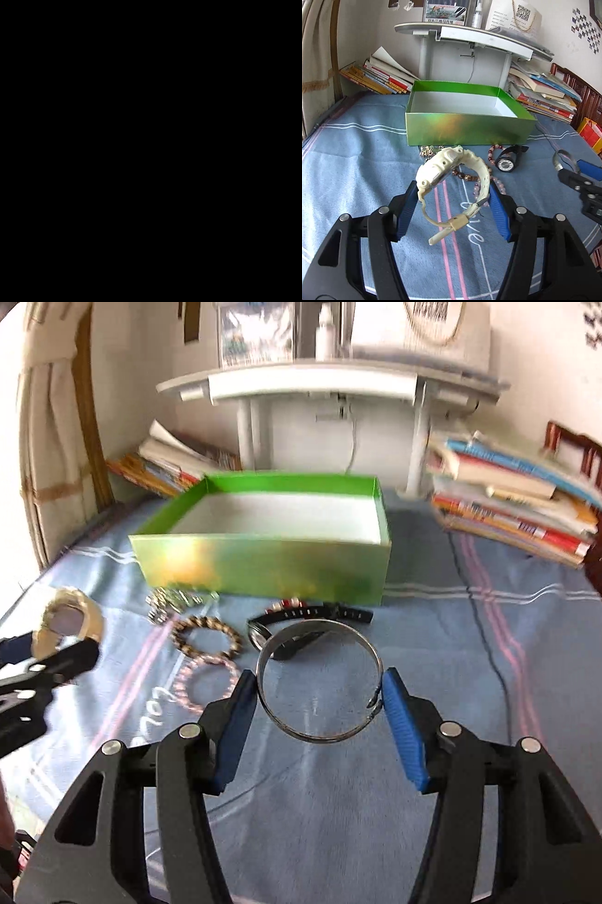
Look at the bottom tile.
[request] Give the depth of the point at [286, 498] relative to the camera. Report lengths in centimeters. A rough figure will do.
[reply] The depth is 42 cm.
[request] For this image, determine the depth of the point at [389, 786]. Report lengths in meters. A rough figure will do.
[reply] It's 0.15 m away.
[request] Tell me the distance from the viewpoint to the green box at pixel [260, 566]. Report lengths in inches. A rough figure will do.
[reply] The depth is 11 in.
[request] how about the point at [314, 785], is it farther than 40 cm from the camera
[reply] No
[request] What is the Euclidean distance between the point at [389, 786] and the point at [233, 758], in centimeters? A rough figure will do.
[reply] approx 14 cm
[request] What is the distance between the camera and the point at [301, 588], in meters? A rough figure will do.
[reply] Its depth is about 0.28 m.
